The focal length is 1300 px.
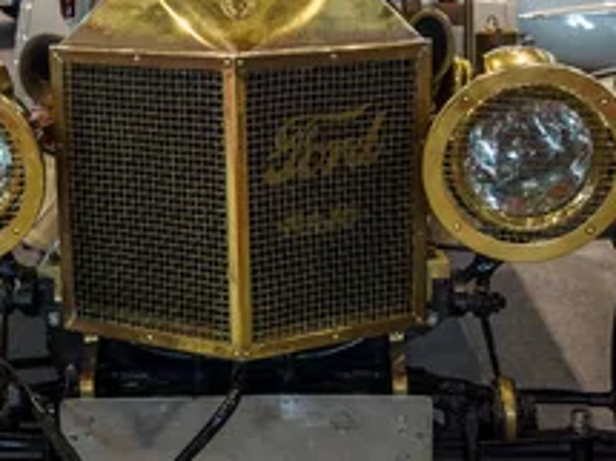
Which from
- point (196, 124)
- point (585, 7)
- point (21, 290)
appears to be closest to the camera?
point (196, 124)

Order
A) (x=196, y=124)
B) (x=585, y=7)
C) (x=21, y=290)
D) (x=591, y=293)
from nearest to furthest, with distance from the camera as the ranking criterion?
(x=196, y=124)
(x=21, y=290)
(x=591, y=293)
(x=585, y=7)

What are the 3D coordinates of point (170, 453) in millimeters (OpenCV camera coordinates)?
(-208, 338, 1955)

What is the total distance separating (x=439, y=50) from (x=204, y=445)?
991mm

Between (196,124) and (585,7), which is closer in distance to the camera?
(196,124)

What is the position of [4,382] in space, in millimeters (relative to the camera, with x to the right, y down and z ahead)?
(-476, 238, 2017)

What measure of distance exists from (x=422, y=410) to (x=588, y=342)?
171cm

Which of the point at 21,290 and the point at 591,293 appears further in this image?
the point at 591,293

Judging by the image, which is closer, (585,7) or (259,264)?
(259,264)

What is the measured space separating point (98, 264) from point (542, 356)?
1.71 m

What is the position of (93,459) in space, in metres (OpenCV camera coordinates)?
(-0.33, 0.35, 1.96)

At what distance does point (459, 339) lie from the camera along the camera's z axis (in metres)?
3.50

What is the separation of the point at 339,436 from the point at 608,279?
7.61 feet

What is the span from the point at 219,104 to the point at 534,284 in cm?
235

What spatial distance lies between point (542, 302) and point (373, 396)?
1983mm

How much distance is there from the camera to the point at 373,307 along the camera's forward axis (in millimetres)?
2042

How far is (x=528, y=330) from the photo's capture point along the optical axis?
3.61 meters

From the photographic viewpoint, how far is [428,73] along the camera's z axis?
6.50ft

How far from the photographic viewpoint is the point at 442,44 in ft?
8.26

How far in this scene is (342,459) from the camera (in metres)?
1.94

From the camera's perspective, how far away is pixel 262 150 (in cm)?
186

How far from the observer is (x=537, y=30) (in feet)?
19.5

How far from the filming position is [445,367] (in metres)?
3.28
